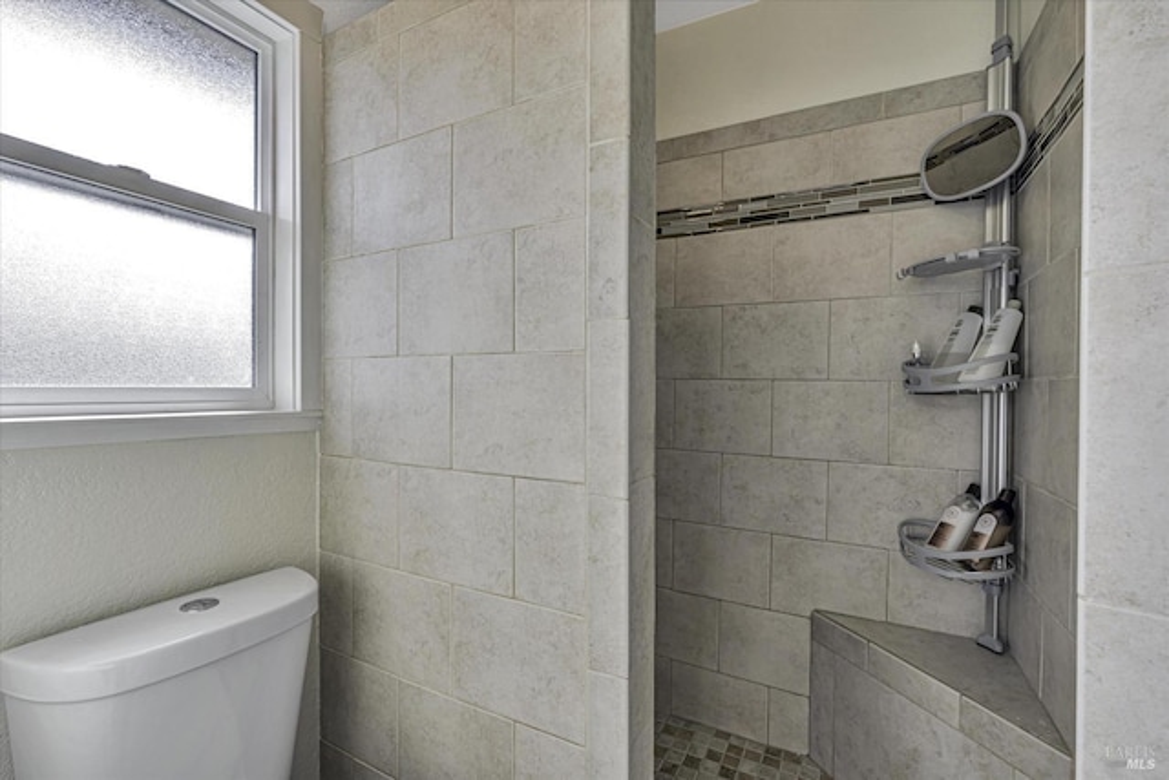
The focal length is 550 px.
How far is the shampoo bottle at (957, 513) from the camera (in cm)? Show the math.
Endpoints: (977, 483), (941, 550)
Real span ≈ 19.9 cm
Apparent span = sqrt((977 - 941)^2 + (550 - 483)^2) = 76 px
Depth = focal length * real span / apparent span = 550 * 19.9 / 76 = 144.0 cm
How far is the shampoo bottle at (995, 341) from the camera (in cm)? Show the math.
Endpoints: (1017, 300), (975, 382)
Real span ≈ 22.7 cm
Apparent span = sqrt((1017 - 975)^2 + (382 - 300)^2) = 92 px
Depth = focal length * real span / apparent span = 550 * 22.7 / 92 = 135.7 cm
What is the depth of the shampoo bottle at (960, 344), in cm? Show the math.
Endpoints: (980, 306), (937, 383)
Real span ≈ 23.2 cm
Apparent span = sqrt((980 - 937)^2 + (383 - 306)^2) = 88 px
Depth = focal length * real span / apparent span = 550 * 23.2 / 88 = 145.0 cm
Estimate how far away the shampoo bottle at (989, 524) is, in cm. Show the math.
Endpoints: (1012, 489), (973, 571)
Real span ≈ 23.0 cm
Apparent span = sqrt((1012 - 973)^2 + (571 - 489)^2) = 91 px
Depth = focal length * real span / apparent span = 550 * 23.0 / 91 = 139.0 cm
